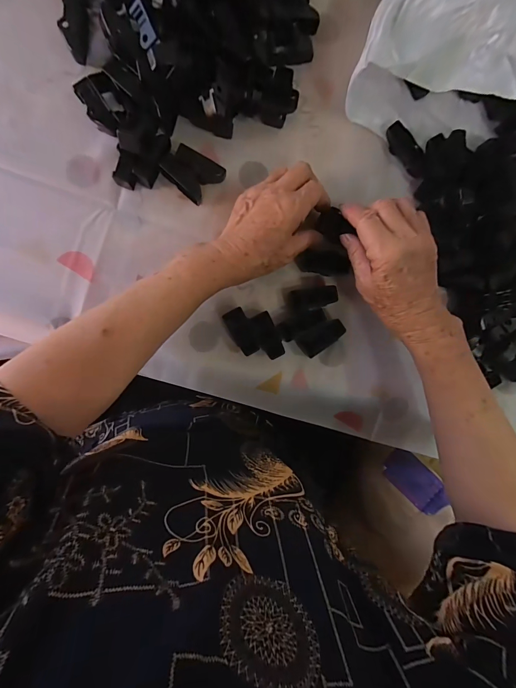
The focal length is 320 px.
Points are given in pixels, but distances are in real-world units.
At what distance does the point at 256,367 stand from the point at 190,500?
15.3 centimetres

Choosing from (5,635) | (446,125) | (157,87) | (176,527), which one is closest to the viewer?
(5,635)

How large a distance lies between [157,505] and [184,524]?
0.025 m

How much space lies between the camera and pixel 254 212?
0.303 metres

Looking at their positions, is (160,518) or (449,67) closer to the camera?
(160,518)

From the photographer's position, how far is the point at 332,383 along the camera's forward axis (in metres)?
0.373

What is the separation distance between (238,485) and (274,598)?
9.7 cm

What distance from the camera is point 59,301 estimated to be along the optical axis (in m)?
0.328

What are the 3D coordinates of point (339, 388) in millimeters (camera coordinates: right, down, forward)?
(95, 52, 376)

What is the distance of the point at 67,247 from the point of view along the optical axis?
0.325 m

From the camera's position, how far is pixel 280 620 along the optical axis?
192mm

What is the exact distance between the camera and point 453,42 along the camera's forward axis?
281 millimetres

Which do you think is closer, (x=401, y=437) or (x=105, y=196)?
(x=105, y=196)

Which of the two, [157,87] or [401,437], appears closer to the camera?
[157,87]

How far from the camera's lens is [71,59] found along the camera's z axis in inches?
12.40

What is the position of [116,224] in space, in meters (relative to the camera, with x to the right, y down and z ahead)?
(-0.146, -0.123, 0.332)

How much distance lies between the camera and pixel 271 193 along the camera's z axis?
0.969 ft

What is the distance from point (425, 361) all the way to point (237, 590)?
235 mm

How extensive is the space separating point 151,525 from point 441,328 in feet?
0.938

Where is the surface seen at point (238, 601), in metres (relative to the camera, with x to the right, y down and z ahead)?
(-0.011, 0.153, 0.191)

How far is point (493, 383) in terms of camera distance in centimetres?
37.7

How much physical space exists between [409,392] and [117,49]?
45.4cm

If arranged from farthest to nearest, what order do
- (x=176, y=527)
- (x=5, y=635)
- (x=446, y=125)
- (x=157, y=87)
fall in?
(x=446, y=125), (x=157, y=87), (x=176, y=527), (x=5, y=635)
